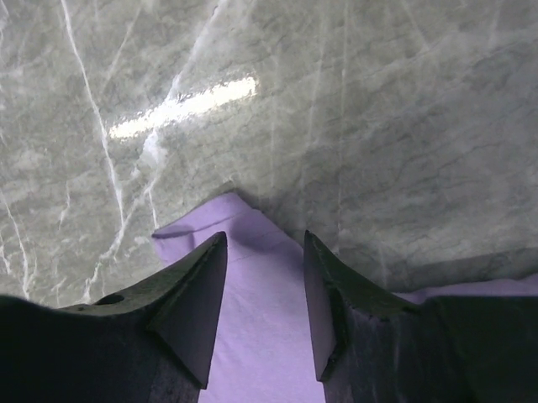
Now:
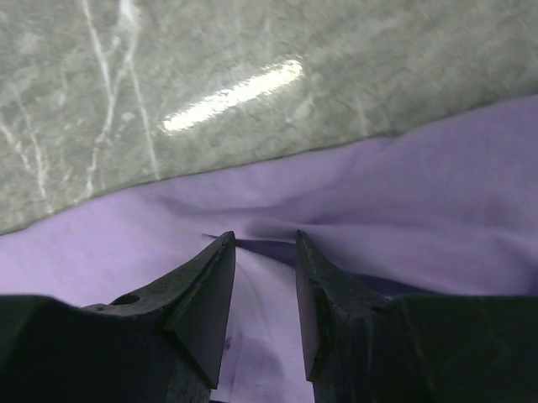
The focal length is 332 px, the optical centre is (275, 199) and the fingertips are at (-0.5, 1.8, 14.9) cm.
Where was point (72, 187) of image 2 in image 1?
[65, 295]
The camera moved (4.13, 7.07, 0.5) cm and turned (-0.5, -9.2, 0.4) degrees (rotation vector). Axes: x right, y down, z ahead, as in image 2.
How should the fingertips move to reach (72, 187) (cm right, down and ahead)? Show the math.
In image 1: (65, 295)
Lens distortion: small
Corrected for the turn = (65, 295) rotated by (0.5, 9.2, -0.4) degrees = (134, 285)
Shift in y = 285 − 187 = 98 px
Pixels from centre = 285 − 199 = 86 px
Depth = (focal length × move down − pixels from centre × move ahead) / shift = (332 × 7.07 − 86 × 0.5) / 98 = (2347.24 − 43) / 98 = 2304.24 / 98 = 23.5 cm
Right of the camera ≈ -14.5 cm
Down from the camera ≈ -0.9 cm
From the fingertips = (right, down, depth) − fingertips = (-14.5, -0.9, 23.5) − (-0.5, 1.8, 14.9) = (-14.0, -2.7, 8.6) cm
Between the fingers? no
